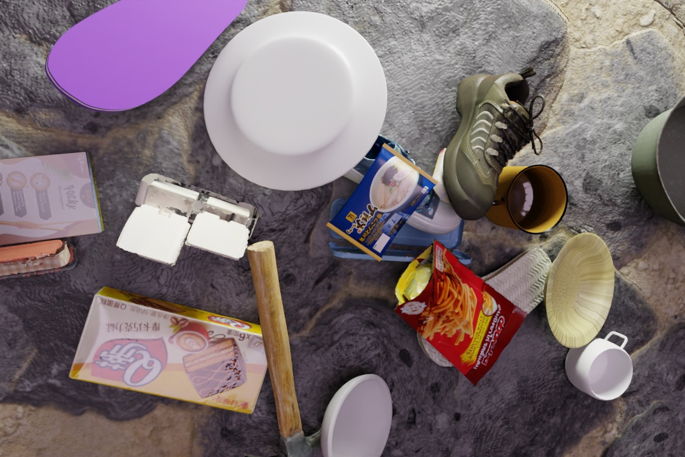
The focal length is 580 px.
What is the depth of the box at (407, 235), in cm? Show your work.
Edge pixels: (329, 230), (461, 240)
Physical size across the view ~ 19.1 cm
Apparent size = sqrt((461 - 329)**2 + (240 - 230)**2) = 132 px
Distance = focal length * physical size / apparent size = 580 * 19.1 / 132 = 83.9 cm
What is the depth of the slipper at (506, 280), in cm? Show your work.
Edge pixels: (423, 351), (551, 261)
Physical size across the view ~ 24.3 cm
Apparent size = sqrt((551 - 423)**2 + (351 - 261)**2) = 156 px
Distance = focal length * physical size / apparent size = 580 * 24.3 / 156 = 90.3 cm
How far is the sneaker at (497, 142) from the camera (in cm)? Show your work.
Edge pixels: (485, 74), (477, 220)
Physical size across the view ~ 20.0 cm
Apparent size = sqrt((485 - 477)**2 + (220 - 74)**2) = 146 px
Distance = focal length * physical size / apparent size = 580 * 20.0 / 146 = 79.5 cm
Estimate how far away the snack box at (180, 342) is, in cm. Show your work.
Edge pixels: (83, 329), (266, 373)
Physical size across the view ~ 24.7 cm
Apparent size = sqrt((266 - 83)**2 + (373 - 329)**2) = 188 px
Distance = focal length * physical size / apparent size = 580 * 24.7 / 188 = 76.2 cm
